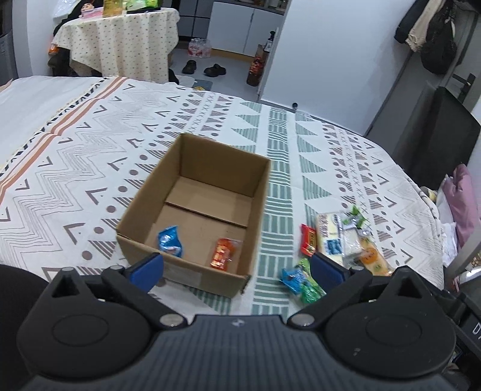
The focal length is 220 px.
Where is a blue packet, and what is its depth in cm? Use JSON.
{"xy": [169, 243], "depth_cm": 27.8}
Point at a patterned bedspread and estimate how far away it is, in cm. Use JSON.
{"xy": [67, 188], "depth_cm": 33.2}
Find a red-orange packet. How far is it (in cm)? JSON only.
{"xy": [308, 241], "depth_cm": 35.3}
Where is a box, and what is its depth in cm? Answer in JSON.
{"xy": [207, 188], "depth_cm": 39.0}
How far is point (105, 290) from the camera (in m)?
0.078
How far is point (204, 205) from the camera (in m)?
0.365
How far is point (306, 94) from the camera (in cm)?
144.5
